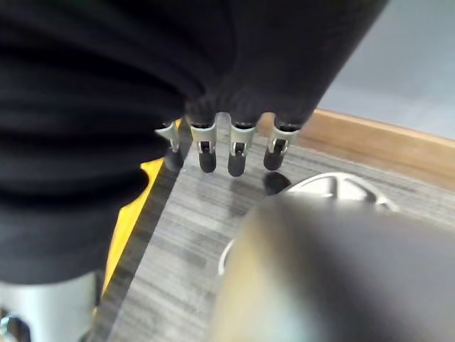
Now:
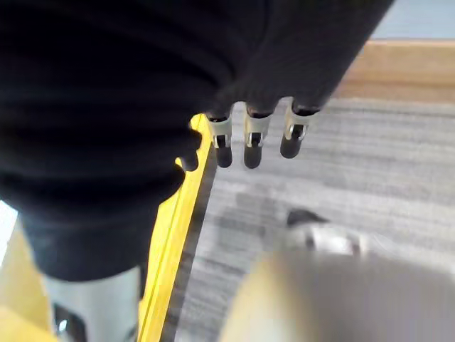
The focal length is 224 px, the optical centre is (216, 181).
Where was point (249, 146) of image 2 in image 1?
moved
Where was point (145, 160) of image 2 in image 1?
on the gripper
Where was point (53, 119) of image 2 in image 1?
on the gripper
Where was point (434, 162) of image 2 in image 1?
[385, 212]
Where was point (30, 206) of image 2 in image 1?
on the gripper
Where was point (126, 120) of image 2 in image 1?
on the gripper
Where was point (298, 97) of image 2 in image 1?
on the gripper
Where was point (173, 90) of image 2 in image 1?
on the gripper
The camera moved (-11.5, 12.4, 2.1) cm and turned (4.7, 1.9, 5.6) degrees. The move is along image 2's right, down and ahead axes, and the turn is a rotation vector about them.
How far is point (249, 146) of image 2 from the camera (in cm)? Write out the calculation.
Same point in image 1: it moved, so can't triangulate
Depth ≈ 19.6 cm
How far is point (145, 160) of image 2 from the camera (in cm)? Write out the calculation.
Same point in image 1: it moves with the camera, so can't triangulate
Depth ≈ 6.5 cm
